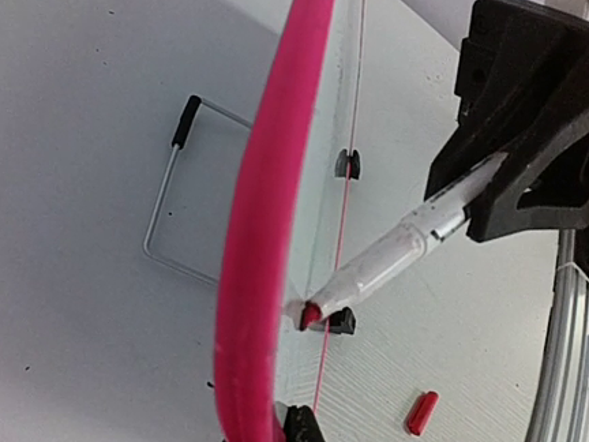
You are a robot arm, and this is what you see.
the surface at <327, 273> to the surface at <203, 74> dist	22.1 centimeters
3D dist the surface at <372, 390> to the surface at <157, 109>	29.8 centimeters
distance camera to the surface at <520, 390>	43.6 centimeters
depth reading for the surface at <372, 390>	35.8 centimeters
